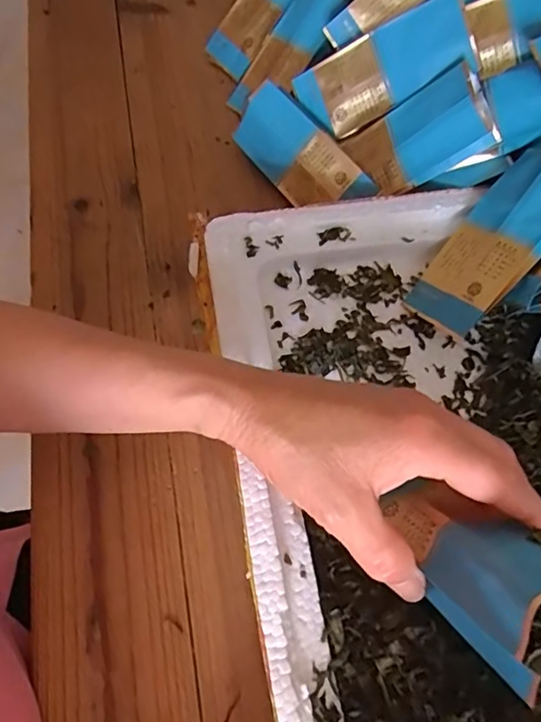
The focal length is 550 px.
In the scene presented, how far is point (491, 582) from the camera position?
20.7 centimetres

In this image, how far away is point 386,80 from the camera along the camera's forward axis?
0.38m

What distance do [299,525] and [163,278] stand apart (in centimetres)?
20.4

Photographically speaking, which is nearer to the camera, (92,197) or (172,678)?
(172,678)

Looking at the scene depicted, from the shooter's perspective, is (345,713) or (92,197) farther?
(92,197)

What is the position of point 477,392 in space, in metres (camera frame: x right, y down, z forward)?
(0.129, 0.019, 0.346)

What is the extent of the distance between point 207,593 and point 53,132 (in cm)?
38.1

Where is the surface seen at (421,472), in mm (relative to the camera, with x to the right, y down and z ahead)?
(62, 46, 228)

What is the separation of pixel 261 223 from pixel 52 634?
0.27 metres

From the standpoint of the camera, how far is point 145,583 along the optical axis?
0.31 meters

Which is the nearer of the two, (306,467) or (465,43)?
(306,467)

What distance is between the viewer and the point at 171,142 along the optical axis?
1.486ft

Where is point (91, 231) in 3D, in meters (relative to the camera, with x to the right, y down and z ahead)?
(-0.135, -0.098, 0.407)

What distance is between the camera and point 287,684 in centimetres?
24.8

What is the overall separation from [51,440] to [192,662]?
15.6cm

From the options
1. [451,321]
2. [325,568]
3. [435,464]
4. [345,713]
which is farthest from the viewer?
[451,321]

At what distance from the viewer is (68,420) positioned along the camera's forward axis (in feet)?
0.90

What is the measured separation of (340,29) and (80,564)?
1.337 feet

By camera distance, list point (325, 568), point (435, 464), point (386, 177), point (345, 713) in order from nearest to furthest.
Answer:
point (435, 464) < point (345, 713) < point (325, 568) < point (386, 177)

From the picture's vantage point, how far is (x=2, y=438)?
938 millimetres

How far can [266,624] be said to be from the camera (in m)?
0.26

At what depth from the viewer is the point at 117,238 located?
404 mm

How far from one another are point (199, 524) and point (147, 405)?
0.341ft
